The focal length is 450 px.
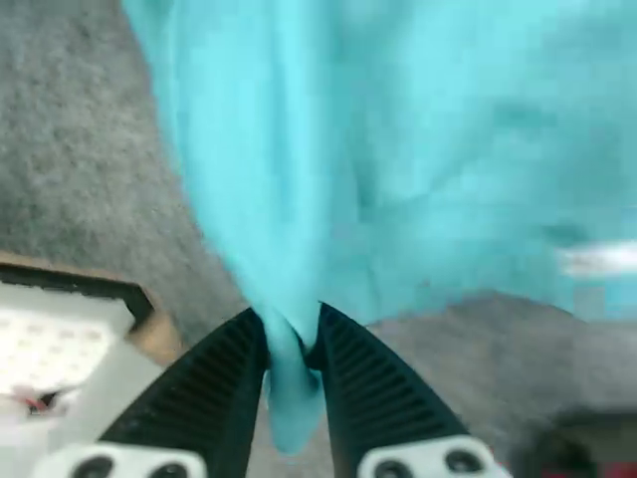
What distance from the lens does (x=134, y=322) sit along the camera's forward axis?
0.177 m

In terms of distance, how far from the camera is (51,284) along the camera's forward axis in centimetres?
16.4

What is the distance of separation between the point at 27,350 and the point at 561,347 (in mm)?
207

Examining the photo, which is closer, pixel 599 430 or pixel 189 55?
pixel 189 55

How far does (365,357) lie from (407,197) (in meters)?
0.058

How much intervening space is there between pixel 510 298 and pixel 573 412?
0.071 meters

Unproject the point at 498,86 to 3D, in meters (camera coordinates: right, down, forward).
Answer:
(0.052, -0.046, 0.136)

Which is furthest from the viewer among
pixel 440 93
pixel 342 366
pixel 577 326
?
pixel 577 326

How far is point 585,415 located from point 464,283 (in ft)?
0.320

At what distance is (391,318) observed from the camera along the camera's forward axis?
17.1cm

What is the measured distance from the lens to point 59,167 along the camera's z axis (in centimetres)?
14.9

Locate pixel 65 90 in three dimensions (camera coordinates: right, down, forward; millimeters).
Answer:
(-80, -46, 138)

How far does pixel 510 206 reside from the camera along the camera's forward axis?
0.149 metres

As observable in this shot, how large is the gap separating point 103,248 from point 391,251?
104 mm

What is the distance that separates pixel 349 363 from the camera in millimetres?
107

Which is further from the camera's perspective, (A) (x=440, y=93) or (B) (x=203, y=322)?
(B) (x=203, y=322)

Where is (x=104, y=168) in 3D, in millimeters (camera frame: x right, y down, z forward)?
(-74, -23, 149)

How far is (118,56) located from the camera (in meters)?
0.133

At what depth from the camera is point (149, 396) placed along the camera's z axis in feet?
0.294

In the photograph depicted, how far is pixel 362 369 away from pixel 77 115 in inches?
4.60

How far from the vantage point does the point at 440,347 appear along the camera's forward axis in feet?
0.600

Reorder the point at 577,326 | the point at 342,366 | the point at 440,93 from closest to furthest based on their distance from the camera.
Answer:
the point at 342,366 < the point at 440,93 < the point at 577,326
